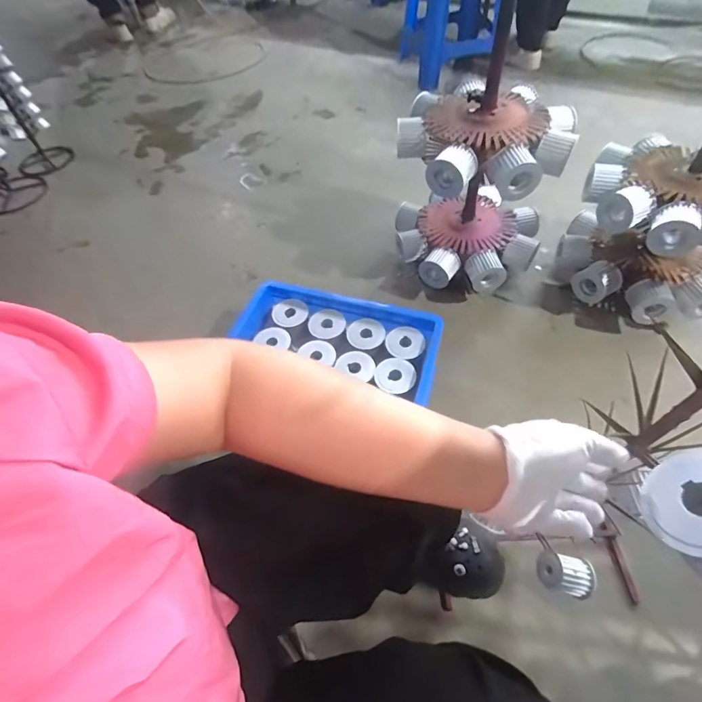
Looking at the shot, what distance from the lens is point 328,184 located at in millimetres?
1366

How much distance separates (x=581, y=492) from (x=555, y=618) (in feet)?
1.413

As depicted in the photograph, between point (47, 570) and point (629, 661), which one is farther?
point (629, 661)

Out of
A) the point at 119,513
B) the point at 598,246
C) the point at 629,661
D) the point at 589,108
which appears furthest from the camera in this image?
the point at 589,108

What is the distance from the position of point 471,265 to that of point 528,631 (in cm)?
68.7

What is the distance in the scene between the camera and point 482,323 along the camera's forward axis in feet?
3.209

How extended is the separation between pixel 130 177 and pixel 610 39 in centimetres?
197.4

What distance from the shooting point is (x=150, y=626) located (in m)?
0.210

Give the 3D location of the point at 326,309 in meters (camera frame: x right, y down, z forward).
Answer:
(-0.052, -0.088, 0.855)

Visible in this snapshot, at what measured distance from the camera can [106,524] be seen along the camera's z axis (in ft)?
0.547

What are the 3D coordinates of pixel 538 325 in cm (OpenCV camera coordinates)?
(44.0, -6.0, 95.1)

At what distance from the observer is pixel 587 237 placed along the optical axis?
0.928 m

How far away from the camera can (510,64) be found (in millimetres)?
1653

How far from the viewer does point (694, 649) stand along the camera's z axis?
1.924 ft

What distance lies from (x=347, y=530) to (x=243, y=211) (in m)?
1.146

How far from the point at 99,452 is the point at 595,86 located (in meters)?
1.890

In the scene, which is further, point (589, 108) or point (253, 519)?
point (589, 108)

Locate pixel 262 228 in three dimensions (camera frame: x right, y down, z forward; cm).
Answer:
(-27.8, -38.4, 127.3)

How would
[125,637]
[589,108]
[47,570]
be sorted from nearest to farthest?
[47,570], [125,637], [589,108]

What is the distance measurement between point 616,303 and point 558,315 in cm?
13.0

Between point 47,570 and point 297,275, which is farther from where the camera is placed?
point 297,275

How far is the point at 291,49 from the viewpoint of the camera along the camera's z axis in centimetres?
205.3

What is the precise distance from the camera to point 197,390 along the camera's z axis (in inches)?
10.89
